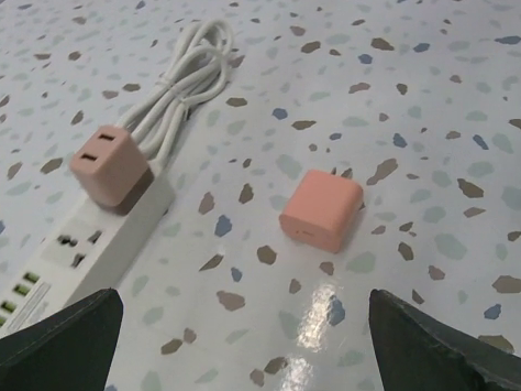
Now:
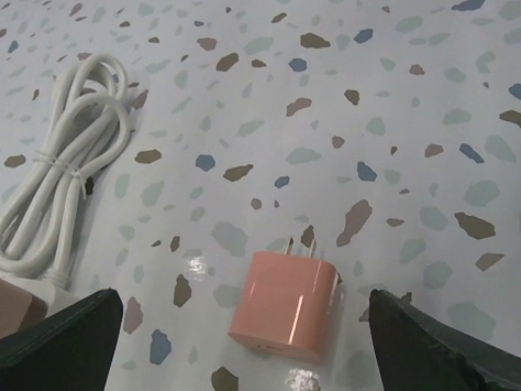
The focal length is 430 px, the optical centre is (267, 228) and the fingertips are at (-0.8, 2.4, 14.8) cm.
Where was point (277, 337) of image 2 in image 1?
[314, 221]
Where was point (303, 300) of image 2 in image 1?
[338, 203]
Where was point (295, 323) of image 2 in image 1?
[329, 215]
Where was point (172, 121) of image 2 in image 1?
[259, 81]
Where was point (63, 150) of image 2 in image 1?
[179, 80]
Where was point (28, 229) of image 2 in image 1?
[144, 127]
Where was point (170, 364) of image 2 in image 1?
[229, 237]
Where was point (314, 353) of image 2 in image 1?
[338, 238]
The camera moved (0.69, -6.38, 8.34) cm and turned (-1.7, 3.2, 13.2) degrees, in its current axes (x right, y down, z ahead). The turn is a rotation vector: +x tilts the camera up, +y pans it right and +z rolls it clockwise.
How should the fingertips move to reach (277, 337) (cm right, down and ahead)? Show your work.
Match in image 1: (314, 221)
Lens distortion: small
Corrected for the turn = (314, 221) rotated by (1.7, -3.2, -13.2) degrees = (286, 201)
Shift in y = 201 − 337 = -136 px
Pixels from centre = 201 − 228 = -27 px
Depth = (focal length × move down − pixels from centre × move ahead) ÷ shift = (430 × (-6.38) − (-27) × 8.34) ÷ (-136) = (-2743.4 − (-225.18)) ÷ (-136) = -2518.22 ÷ (-136) = 18.5 cm
Right of the camera = (x − centre x) × depth ÷ focal length = (277 − 267) × 18.5 ÷ 430 = 0.4 cm
Down from the camera = (y − centre y) × depth ÷ focal length = (337 − 228) × 18.5 ÷ 430 = 4.7 cm
From the fingertips = (right, down, depth) − fingertips = (0.4, 4.7, 18.5) − (-0.8, 2.4, 14.8) = (1.2, 2.3, 3.7) cm
Would closing now pinch that exact spot? no
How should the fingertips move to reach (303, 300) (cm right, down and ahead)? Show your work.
Match in image 1: (338, 203)
Lens distortion: small
Corrected for the turn = (338, 203) rotated by (1.7, -3.2, -13.2) degrees = (305, 178)
Shift in y = 178 − 300 = -122 px
Pixels from centre = 178 − 228 = -50 px
Depth = (focal length × move down − pixels from centre × move ahead) ÷ shift = (430 × (-6.38) − (-50) × 8.34) ÷ (-122) = (-2743.4 − (-417)) ÷ (-122) = -2326.4 ÷ (-122) = 19.1 cm
Right of the camera = (x − centre x) × depth ÷ focal length = (303 − 267) × 19.1 ÷ 430 = 1.6 cm
Down from the camera = (y − centre y) × depth ÷ focal length = (300 − 228) × 19.1 ÷ 430 = 3.2 cm
From the fingertips = (right, down, depth) − fingertips = (1.6, 3.2, 19.1) − (-0.8, 2.4, 14.8) = (2.4, 0.8, 4.3) cm
Would closing now pinch that exact spot? no
